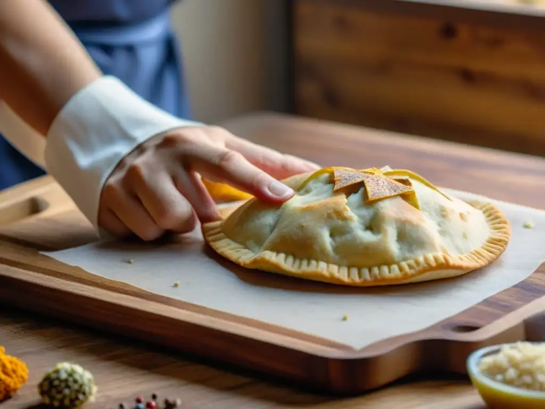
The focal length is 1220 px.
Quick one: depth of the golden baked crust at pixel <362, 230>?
The camera is 82.7 cm from the golden baked crust at pixel <362, 230>.
